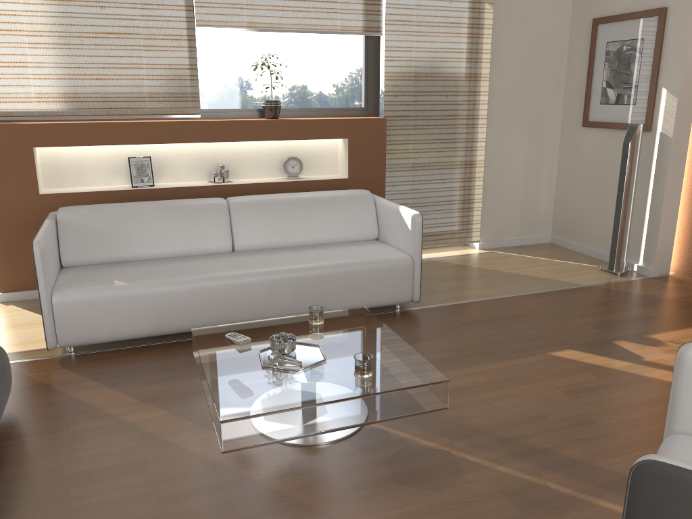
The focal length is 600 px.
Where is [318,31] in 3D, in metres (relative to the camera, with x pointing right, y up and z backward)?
(-0.21, 1.72, -4.53)

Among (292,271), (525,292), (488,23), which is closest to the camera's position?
(292,271)

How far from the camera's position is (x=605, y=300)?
13.7 feet

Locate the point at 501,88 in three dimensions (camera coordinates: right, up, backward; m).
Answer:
(1.35, 1.48, -5.21)

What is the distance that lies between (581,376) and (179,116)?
10.4ft

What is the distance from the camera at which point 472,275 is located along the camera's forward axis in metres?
4.75

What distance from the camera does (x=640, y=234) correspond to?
15.6 ft

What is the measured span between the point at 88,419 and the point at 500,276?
3.19 m

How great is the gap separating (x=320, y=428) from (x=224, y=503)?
0.42 meters

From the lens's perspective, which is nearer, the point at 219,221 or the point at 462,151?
the point at 219,221

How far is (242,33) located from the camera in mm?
4604

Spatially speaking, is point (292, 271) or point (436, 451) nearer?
point (436, 451)

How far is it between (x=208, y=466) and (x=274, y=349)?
21.0 inches

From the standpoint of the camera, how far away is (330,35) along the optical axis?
484 cm

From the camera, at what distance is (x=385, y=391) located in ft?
7.45

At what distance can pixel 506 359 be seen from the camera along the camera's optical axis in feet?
10.6

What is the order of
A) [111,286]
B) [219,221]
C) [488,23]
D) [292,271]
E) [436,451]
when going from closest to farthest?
[436,451] → [111,286] → [292,271] → [219,221] → [488,23]

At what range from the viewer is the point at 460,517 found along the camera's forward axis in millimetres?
2031

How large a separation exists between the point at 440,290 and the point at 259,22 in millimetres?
2361

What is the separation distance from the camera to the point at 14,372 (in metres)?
3.11

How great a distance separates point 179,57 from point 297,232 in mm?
1512

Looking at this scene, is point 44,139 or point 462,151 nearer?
point 44,139

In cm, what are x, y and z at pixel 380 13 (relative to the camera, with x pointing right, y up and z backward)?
(27, 191, -466)
